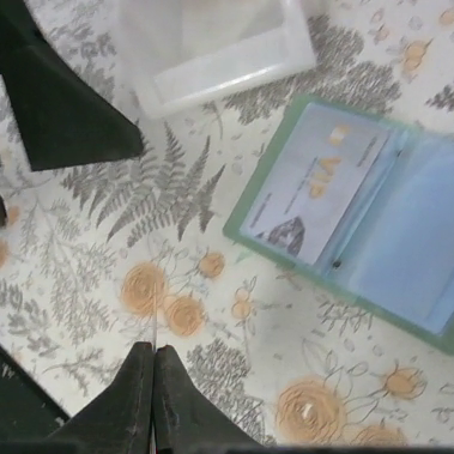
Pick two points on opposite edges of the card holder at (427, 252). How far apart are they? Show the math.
Real size ≈ 10.0 cm
Opposite edges: (358, 303), (447, 135)
Size in pixels = √((447 − 358)² + (303 − 135)²) = 190 px
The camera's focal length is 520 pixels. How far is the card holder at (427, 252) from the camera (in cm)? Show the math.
Depth = focal length × real size ÷ size in pixels = 520 × 10.0 ÷ 190 = 27.4 cm
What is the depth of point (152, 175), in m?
0.40
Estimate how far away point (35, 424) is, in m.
0.41
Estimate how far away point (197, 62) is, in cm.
33.4
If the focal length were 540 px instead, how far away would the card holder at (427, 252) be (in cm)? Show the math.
Depth = focal length × real size ÷ size in pixels = 540 × 10.0 ÷ 190 = 28.4 cm
